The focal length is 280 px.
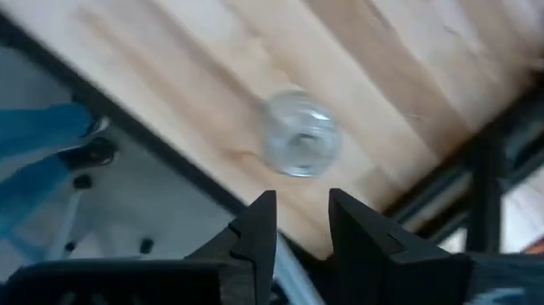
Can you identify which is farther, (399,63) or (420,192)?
(420,192)

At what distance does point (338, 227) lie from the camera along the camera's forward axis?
90 millimetres

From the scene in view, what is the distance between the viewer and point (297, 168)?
0.989ft

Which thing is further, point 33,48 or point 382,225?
point 33,48

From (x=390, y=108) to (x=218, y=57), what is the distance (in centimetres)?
17.7

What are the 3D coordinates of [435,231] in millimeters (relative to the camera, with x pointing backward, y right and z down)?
(-315, 189, 91)

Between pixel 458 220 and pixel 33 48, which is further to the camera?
pixel 458 220

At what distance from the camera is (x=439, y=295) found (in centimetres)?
4.3

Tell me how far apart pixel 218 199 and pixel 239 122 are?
9.3cm

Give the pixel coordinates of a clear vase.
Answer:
(299, 143)

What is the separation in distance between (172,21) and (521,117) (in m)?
0.345

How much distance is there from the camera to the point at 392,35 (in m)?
0.257

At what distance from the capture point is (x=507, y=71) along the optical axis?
0.891 ft

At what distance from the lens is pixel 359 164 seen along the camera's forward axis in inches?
11.88

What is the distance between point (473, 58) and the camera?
0.873 ft

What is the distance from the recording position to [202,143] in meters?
0.288

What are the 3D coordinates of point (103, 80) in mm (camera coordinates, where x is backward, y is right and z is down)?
(-262, -158, -68)

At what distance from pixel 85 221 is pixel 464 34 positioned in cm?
143.6
